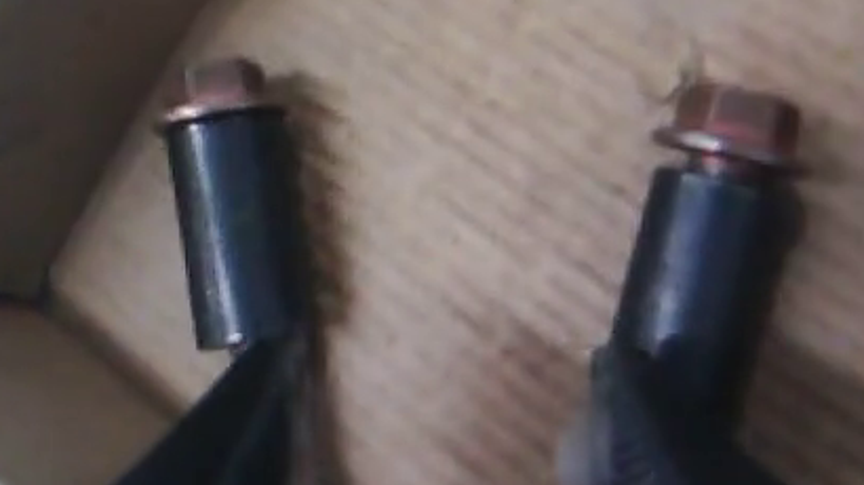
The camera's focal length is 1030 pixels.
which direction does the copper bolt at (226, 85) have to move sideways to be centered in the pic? right
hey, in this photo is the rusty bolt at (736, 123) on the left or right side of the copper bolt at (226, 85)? right
